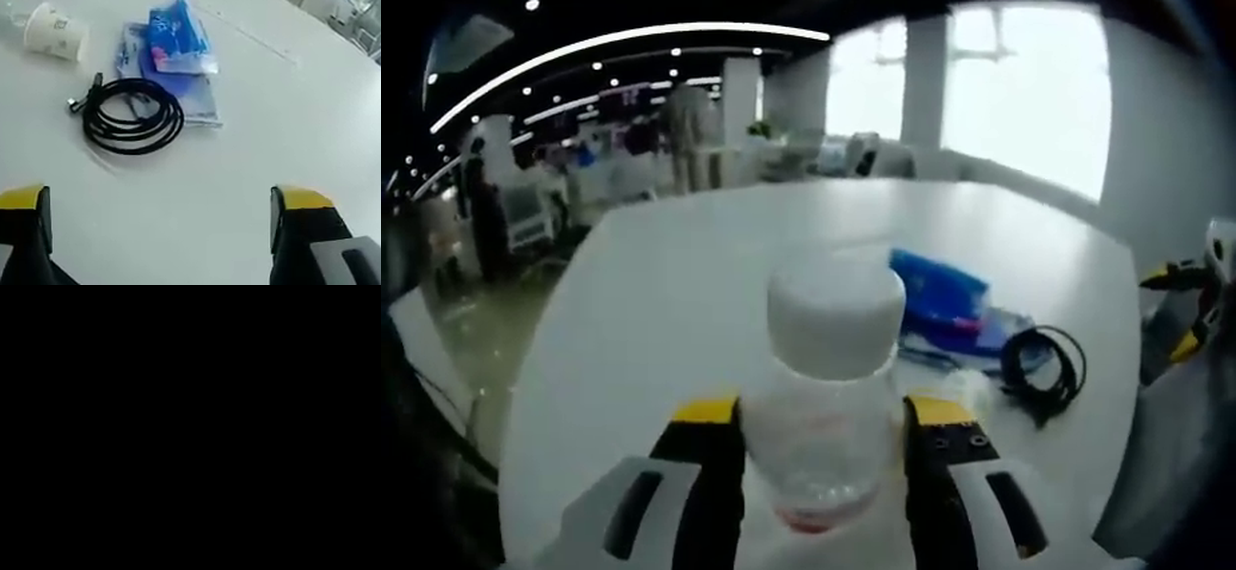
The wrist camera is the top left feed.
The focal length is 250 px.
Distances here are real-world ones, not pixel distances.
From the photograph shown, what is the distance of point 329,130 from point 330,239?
399mm

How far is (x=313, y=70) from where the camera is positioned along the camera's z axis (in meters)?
0.554

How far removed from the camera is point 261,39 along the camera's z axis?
0.553m

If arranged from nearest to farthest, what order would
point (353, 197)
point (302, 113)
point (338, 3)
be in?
point (353, 197) < point (302, 113) < point (338, 3)

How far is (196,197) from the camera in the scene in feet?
0.854

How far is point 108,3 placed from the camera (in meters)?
0.435

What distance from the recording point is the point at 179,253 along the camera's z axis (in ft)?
0.720

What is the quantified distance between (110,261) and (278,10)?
2.987ft

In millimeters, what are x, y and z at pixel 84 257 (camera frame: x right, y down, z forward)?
(-84, 103, 187)

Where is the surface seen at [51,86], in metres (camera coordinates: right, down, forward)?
(-0.171, -0.063, 0.272)

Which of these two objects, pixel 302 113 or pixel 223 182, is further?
pixel 302 113

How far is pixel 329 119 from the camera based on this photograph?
1.440ft

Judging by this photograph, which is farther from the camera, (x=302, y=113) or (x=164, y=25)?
(x=302, y=113)

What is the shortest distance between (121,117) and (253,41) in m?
0.390

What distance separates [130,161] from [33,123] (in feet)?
0.377

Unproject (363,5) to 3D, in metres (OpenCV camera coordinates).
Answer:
(2.383, -1.579, 2.377)

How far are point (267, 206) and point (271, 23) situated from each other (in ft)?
1.916

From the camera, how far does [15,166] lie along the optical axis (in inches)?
7.98

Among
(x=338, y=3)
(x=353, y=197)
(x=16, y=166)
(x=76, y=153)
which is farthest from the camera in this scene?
(x=338, y=3)

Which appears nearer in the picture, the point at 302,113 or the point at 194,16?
the point at 194,16

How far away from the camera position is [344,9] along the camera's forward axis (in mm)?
2354

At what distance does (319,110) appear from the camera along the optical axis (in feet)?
1.459

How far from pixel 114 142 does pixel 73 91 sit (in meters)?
0.090
